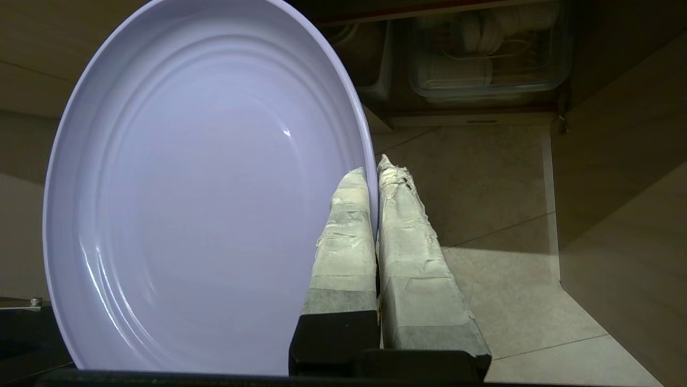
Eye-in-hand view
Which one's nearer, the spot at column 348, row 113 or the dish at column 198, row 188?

The spot at column 348, row 113 is closer to the camera.

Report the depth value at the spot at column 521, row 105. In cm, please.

82.7 centimetres, roughly.

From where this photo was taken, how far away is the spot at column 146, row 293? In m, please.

About 0.187 metres from the camera.

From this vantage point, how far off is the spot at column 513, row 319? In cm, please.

The spot at column 513, row 319 sits about 93.1 centimetres away.

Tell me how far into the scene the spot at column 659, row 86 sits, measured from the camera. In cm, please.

The depth is 40.1 centimetres.

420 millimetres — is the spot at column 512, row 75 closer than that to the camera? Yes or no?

no

